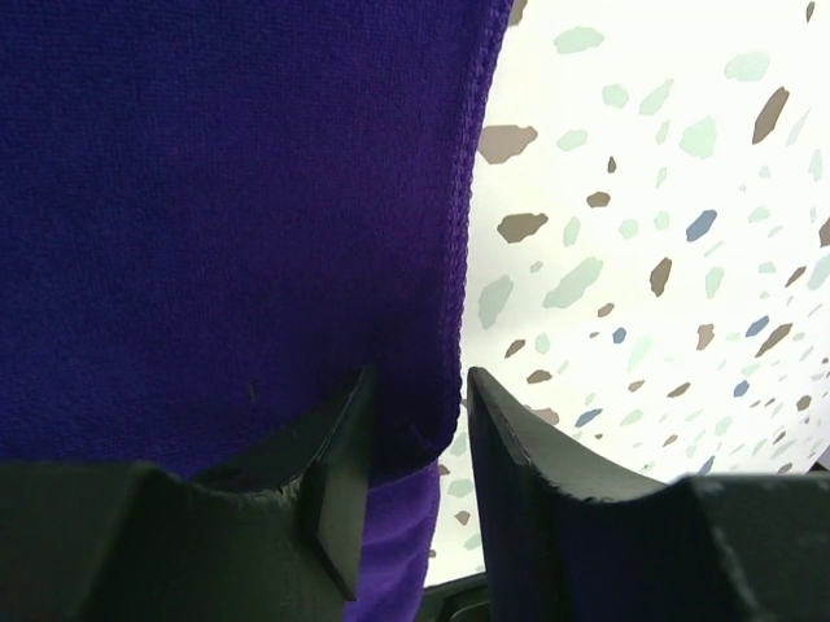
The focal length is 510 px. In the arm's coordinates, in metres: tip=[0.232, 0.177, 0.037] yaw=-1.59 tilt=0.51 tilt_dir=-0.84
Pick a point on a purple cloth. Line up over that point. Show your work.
Purple cloth: pixel (235, 178)
Spot straight below the gripper: (404, 355)
Error right in the picture ≈ -0.040 m
Error up in the picture ≈ 0.058 m
Picture right, in the arm's axes = (cos(yaw), sin(yaw)) = (cos(-1.59), sin(-1.59)) = (-0.019, -1.000)
Picture up, in the arm's axes = (-sin(yaw), cos(yaw)) = (1.000, -0.019)
Move = error right × picture right + error up × picture up = -0.040 × (-0.019, -1.000) + 0.058 × (1.000, -0.019) = (0.059, 0.039) m
Goal = tip + move = (0.232, 0.177) + (0.059, 0.039) = (0.291, 0.216) m
Length of the move = √(0.059² + 0.039²) = 0.071 m
Already lined up (within 0.02 m)? 0.071 ≥ 0.02, so no
